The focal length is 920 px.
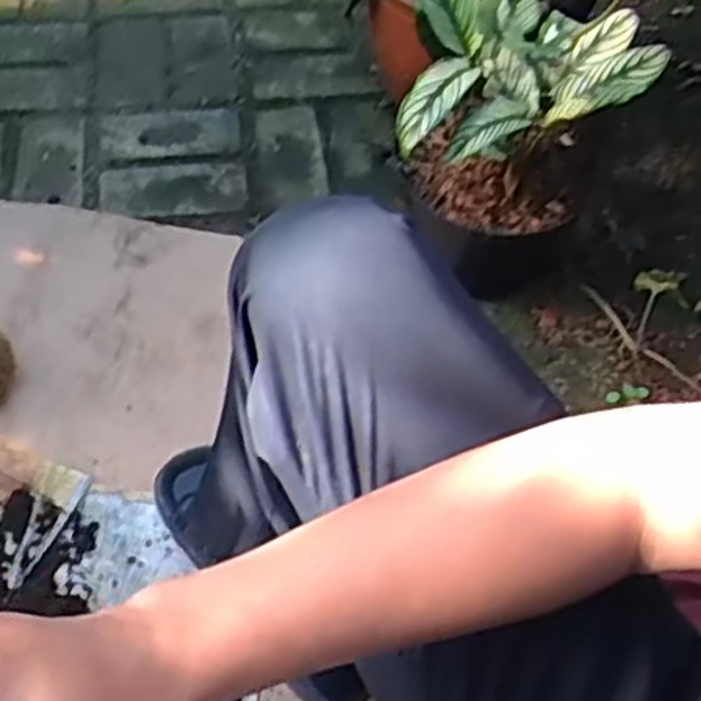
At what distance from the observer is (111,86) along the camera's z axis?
4.096 ft

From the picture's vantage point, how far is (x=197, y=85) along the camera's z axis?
4.107ft

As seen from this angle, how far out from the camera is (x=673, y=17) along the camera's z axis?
1.382 metres

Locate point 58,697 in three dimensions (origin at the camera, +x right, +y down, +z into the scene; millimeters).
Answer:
(-97, 114, 308)

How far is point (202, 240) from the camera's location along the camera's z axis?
1099 mm

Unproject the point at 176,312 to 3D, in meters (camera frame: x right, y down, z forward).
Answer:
(-0.199, -0.044, 1.042)

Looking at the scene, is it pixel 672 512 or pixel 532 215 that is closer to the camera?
pixel 672 512

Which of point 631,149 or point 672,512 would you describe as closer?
point 672,512

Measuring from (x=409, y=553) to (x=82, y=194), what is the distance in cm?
86.9

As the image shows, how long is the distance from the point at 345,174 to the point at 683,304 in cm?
43.1

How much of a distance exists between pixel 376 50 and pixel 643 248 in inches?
17.64

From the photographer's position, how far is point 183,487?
2.979 feet

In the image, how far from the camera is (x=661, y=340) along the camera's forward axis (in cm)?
105.1

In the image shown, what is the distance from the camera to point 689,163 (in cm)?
121.3

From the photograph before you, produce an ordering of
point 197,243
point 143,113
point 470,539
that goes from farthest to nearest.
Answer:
1. point 143,113
2. point 197,243
3. point 470,539

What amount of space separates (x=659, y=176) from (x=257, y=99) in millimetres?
542

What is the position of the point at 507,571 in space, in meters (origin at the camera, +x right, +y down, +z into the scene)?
(0.065, 0.092, 0.395)

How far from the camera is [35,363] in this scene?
99.3 cm

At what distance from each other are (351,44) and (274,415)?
97.8cm

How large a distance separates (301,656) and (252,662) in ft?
0.064

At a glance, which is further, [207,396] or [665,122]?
[665,122]

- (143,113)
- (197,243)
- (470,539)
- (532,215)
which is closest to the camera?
(470,539)

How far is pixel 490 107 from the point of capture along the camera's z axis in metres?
0.889
